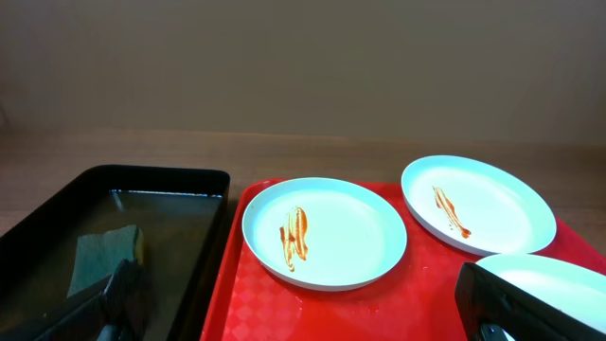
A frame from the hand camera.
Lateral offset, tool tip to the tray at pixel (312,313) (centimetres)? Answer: Probably 0.9 cm to the right.
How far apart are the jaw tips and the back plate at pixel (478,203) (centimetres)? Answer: It's 40.1 cm.
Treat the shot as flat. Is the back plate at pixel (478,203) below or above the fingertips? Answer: The back plate at pixel (478,203) appears above the fingertips in the shot.
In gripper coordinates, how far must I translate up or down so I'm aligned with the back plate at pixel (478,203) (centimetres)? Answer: Shift 15.0 cm down.
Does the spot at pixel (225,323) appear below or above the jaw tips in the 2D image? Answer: The spot at pixel (225,323) appears below the jaw tips in the 2D image.
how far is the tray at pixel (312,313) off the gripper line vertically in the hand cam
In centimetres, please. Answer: Roughly 16.3 cm down.
